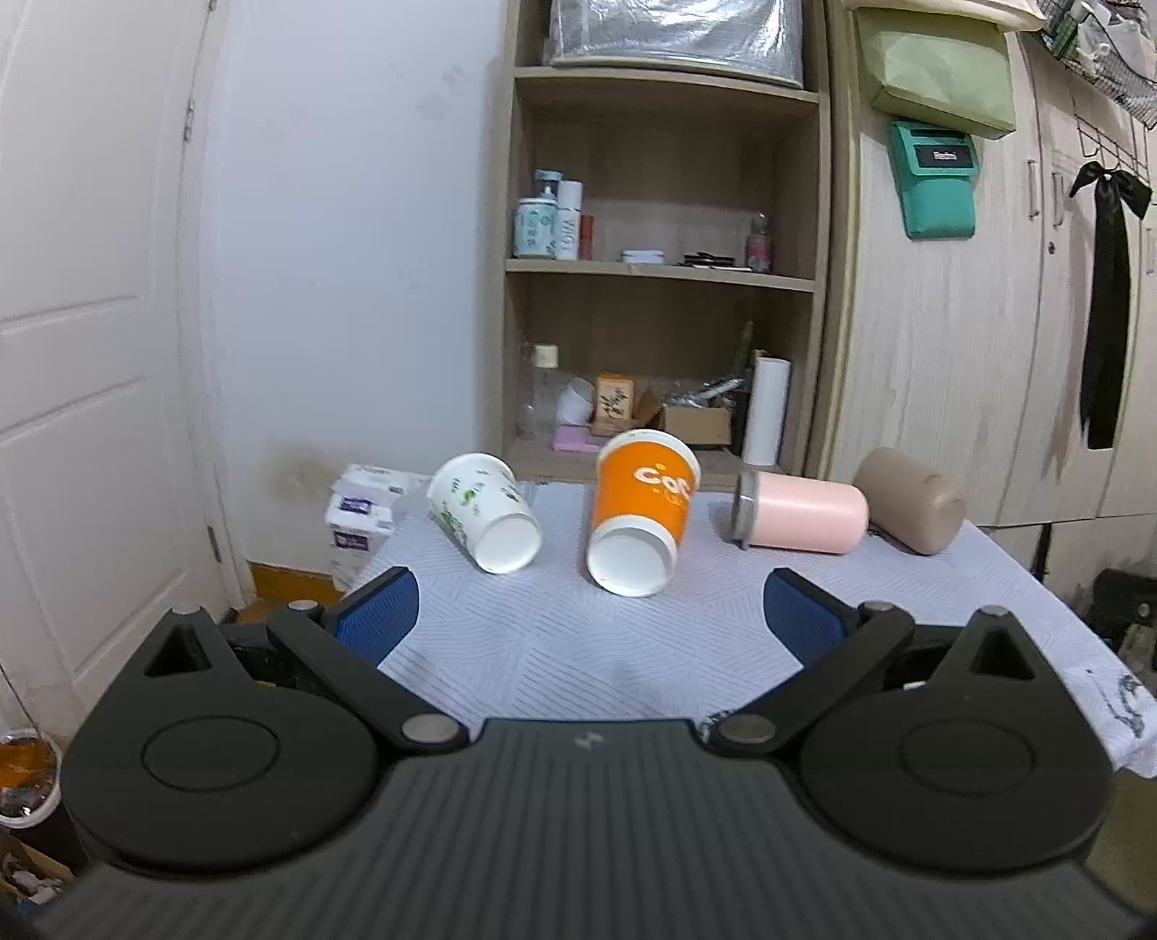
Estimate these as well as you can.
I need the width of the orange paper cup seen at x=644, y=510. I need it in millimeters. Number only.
69
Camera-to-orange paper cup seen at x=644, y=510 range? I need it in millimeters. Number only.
364
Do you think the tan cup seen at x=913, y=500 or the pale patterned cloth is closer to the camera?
pale patterned cloth
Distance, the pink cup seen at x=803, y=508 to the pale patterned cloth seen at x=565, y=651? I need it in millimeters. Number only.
232
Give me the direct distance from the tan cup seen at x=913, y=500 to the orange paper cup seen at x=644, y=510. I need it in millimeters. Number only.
260
